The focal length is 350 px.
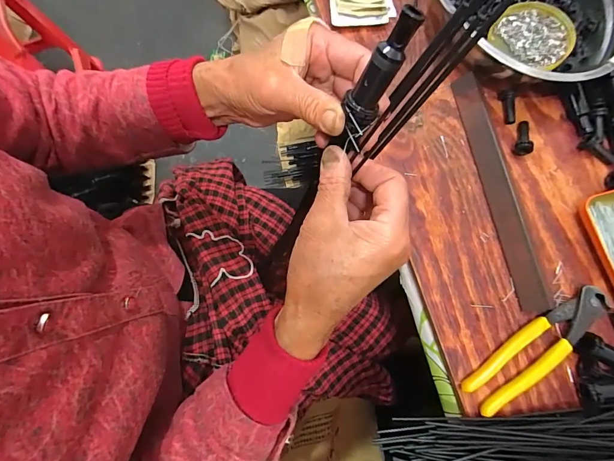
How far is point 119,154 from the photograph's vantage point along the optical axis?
1.103ft

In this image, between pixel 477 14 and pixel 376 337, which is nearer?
pixel 477 14

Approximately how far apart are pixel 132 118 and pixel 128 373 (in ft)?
0.68

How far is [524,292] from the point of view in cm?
35.3

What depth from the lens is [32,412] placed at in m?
0.18

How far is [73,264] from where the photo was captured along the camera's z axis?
0.24 meters

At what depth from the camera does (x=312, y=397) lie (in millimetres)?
527

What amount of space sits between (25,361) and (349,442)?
24.41 inches

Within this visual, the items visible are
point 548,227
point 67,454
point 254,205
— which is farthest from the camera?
point 254,205

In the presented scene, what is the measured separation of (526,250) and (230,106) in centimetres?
31.8

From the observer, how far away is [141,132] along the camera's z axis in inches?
12.31

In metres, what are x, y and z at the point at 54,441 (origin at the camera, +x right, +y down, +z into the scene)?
(-0.130, 0.109, 0.179)

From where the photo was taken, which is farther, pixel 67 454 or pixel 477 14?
pixel 477 14

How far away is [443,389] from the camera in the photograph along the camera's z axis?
1.182ft

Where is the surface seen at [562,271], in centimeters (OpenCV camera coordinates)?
(26.5, 4.3, 36.0)

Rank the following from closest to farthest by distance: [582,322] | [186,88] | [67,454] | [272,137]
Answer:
[67,454], [186,88], [582,322], [272,137]

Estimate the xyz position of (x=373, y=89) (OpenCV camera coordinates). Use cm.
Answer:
(3.9, -8.4, 20.7)

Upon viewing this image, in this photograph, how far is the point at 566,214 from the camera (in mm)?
376

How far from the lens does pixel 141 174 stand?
3.988 feet

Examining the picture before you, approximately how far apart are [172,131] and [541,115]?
0.40 metres

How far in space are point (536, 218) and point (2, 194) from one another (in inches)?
17.91

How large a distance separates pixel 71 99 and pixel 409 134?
337 mm
